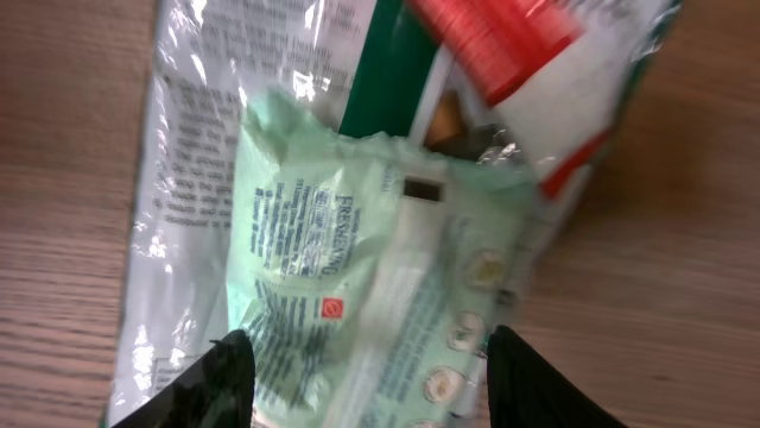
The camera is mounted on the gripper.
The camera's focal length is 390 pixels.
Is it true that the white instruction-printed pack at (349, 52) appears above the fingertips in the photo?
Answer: yes
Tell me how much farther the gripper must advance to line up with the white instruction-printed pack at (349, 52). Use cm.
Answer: approximately 4 centimetres
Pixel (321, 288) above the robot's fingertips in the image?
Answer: yes
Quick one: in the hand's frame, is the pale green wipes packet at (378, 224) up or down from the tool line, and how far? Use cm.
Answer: up by 3 centimetres
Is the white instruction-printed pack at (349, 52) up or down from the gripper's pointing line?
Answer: up
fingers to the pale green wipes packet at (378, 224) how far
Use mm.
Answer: approximately 32 millimetres
